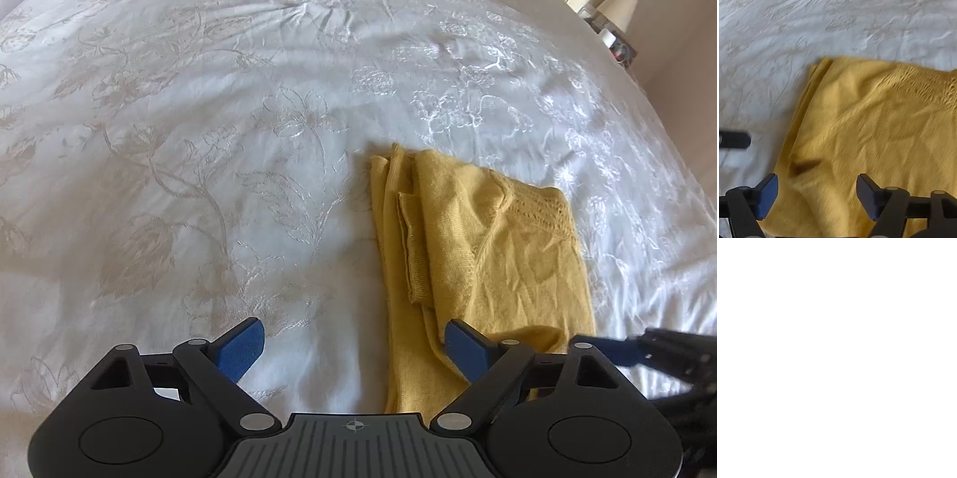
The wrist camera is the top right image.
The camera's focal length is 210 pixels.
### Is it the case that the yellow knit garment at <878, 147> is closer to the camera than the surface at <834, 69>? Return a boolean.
true

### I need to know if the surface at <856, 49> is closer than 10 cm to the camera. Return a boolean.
false

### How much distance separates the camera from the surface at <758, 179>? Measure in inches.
about 9.4 in

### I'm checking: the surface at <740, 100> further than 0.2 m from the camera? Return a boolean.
true

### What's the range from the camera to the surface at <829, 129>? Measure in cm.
about 22.3 cm

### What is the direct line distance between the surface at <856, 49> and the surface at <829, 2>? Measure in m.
about 0.181 m

